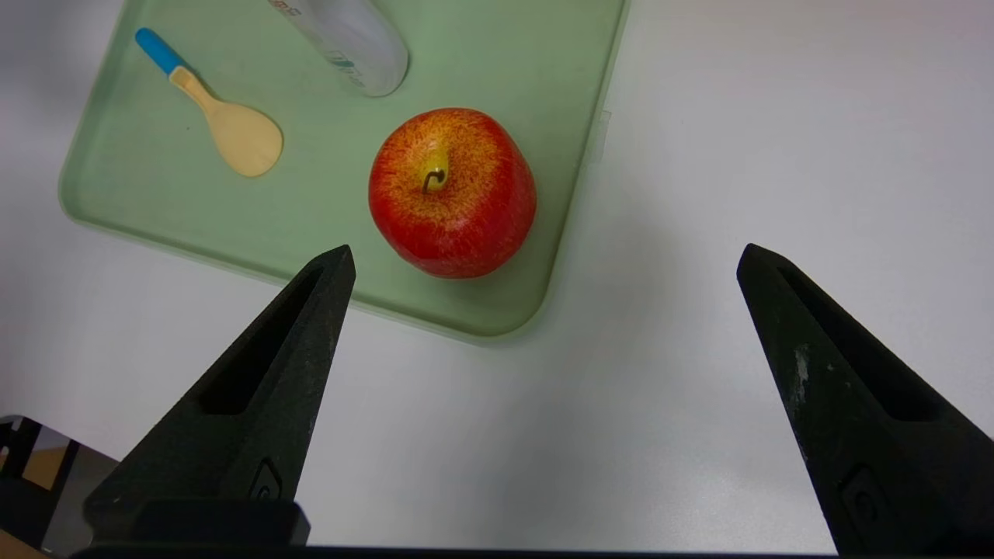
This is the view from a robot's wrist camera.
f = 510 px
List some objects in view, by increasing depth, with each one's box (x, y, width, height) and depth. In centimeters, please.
1. red apple: [369, 108, 167, 171]; 21.6 cm
2. white bottle: [269, 0, 139, 96]; 26.8 cm
3. spoon with blue handle: [135, 28, 148, 149]; 33.1 cm
4. green tray: [60, 0, 567, 341]; 36.4 cm

